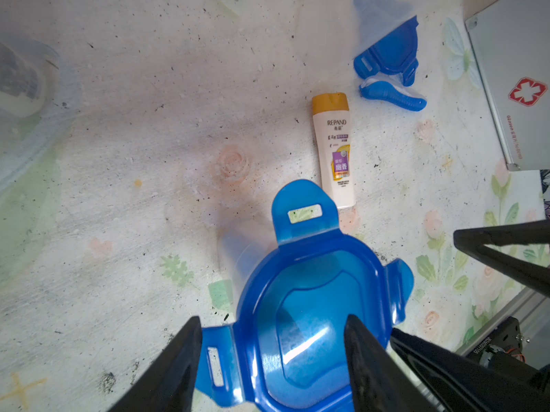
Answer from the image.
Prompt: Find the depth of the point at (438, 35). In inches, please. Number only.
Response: 13.0

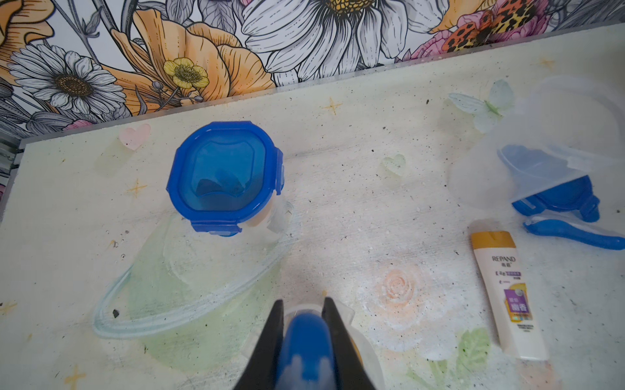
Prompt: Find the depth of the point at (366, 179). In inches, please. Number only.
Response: 12.5

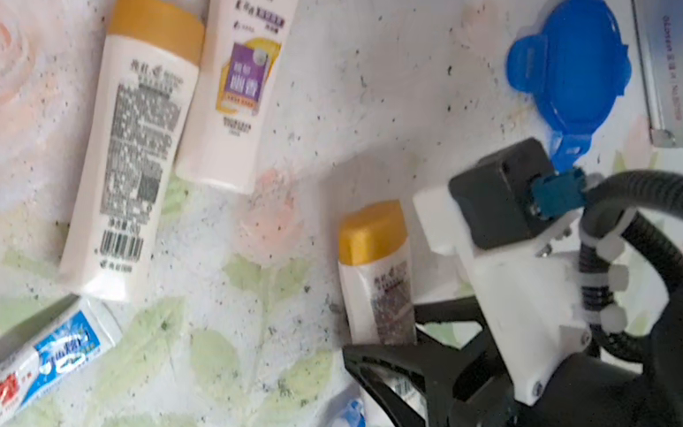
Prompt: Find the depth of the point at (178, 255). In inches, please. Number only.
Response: 11.0

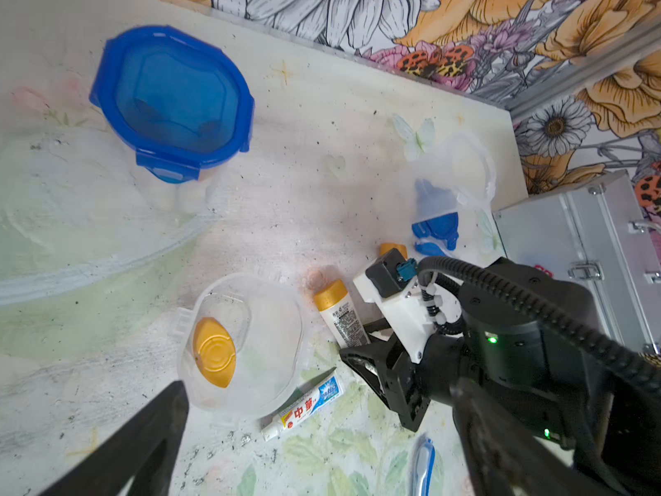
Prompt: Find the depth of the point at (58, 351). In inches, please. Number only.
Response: 8.8

